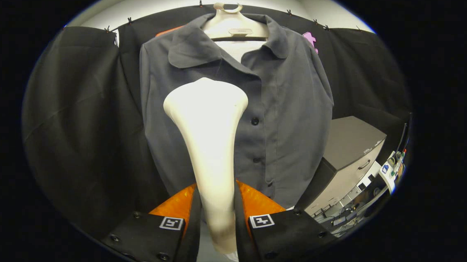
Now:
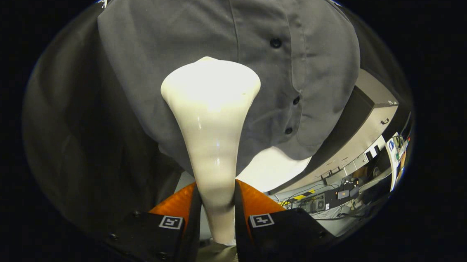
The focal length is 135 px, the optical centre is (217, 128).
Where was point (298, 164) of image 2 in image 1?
hidden
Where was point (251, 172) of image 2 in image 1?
hidden
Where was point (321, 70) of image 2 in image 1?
[289, 163]
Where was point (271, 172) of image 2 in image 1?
hidden
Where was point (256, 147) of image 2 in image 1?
hidden
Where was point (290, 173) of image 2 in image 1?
hidden
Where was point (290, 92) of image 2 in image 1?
[266, 181]
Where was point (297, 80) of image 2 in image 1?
[271, 174]
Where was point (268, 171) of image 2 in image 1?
hidden
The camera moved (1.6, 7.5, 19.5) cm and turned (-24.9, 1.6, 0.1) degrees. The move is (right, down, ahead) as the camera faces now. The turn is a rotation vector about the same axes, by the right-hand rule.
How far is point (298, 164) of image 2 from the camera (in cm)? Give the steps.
In image 1: hidden, so can't triangulate
Estimated depth ≈ 34.7 cm
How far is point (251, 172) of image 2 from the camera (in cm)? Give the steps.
In image 1: hidden, so can't triangulate
Estimated depth ≈ 33.3 cm
